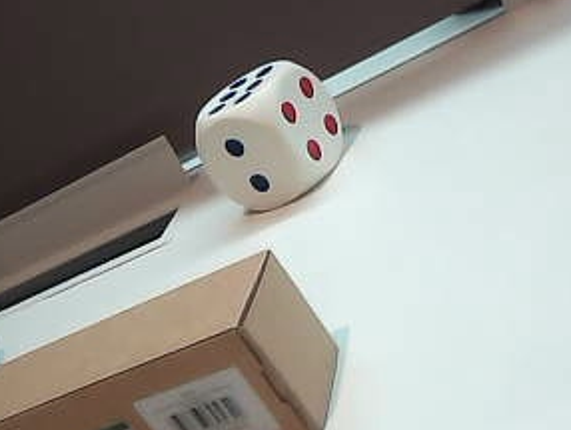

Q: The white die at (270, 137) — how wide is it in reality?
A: Looks like 4.3 in.
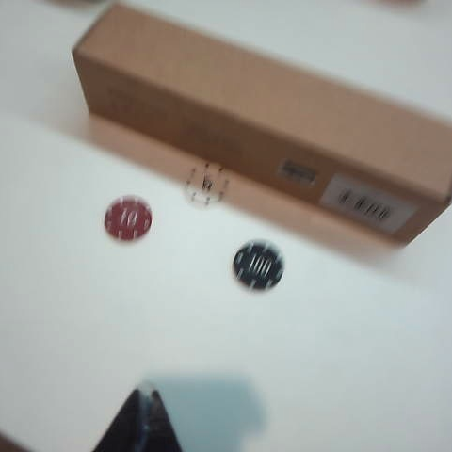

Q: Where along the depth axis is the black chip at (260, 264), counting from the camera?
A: Somewhere near 13.0 in.
